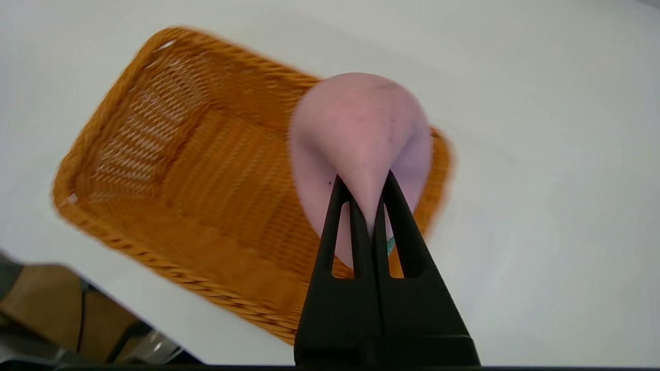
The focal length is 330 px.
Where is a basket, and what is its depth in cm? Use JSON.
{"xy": [170, 169], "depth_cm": 35.3}
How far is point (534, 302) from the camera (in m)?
0.298
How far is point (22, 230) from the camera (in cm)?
34.5
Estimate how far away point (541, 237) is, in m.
0.315
